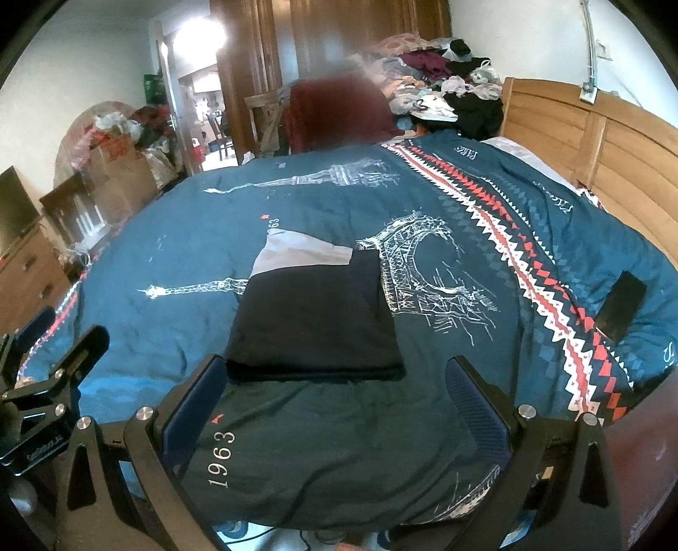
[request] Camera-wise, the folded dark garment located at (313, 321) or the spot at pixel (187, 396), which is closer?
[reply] spot at pixel (187, 396)
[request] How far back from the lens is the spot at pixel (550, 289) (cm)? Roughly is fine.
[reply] 38
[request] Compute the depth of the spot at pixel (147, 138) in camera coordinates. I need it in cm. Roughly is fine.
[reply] 153
